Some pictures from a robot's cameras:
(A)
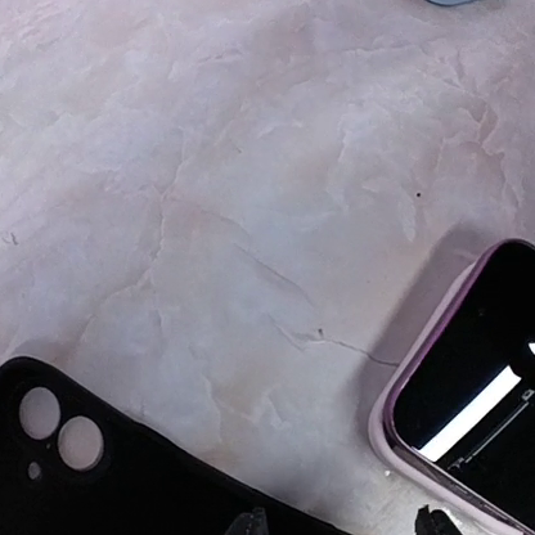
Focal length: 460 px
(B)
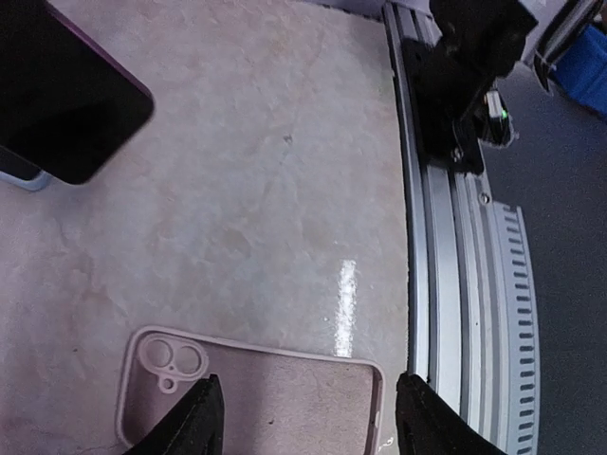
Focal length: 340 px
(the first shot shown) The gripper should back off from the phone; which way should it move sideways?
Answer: Left
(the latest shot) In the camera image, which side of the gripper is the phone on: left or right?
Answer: Left
